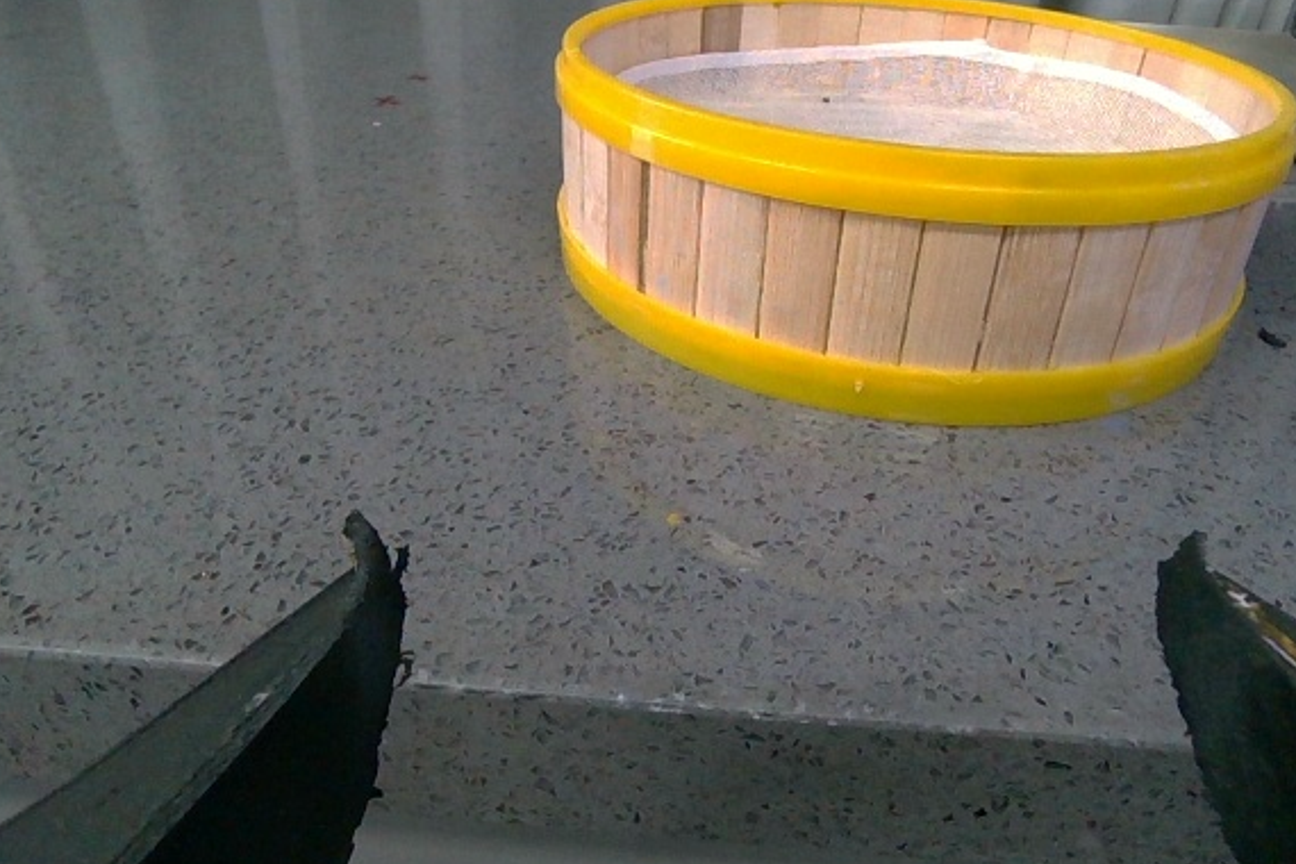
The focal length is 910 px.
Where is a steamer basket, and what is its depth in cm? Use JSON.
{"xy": [860, 276], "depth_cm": 20.9}
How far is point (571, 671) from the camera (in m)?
0.16
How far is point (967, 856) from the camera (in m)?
0.16
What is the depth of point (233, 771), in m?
0.07
